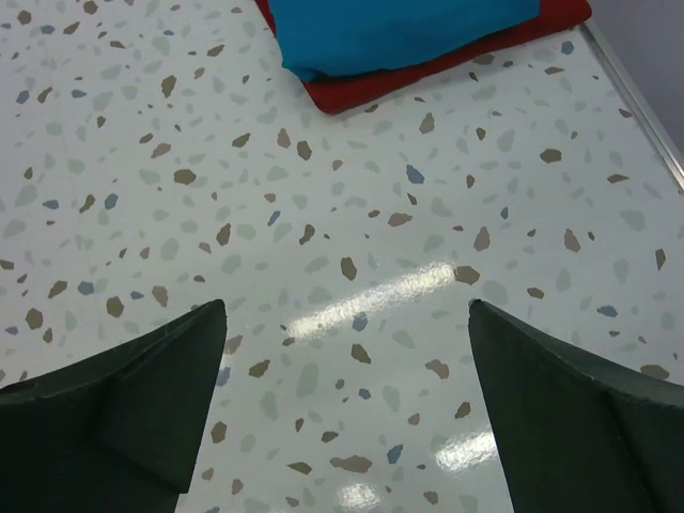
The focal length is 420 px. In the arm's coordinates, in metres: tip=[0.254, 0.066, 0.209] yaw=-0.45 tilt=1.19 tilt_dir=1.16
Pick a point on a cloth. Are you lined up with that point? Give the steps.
Cloth: pixel (333, 95)
Going straight down, the gripper lands at: (368, 361)
Offset right in the image: about -0.026 m
Offset up in the image: about 0.225 m
Image right, in the arm's axes = (cos(yaw), sin(yaw)) = (cos(-0.45), sin(-0.45)) = (0.900, -0.435)
Image up, in the arm's axes = (-sin(yaw), cos(yaw)) = (0.435, 0.900)
Move = offset right * image right + offset up * image up = -0.026 * (0.900, -0.435) + 0.225 * (0.435, 0.900) = (0.074, 0.214) m
New position = tip + move = (0.254, 0.066) + (0.074, 0.214) = (0.328, 0.280) m
Distance to move = sqrt(0.074^2 + 0.214^2) = 0.226 m
Lined up (within 0.02 m)? 0.226 >= 0.02, so no
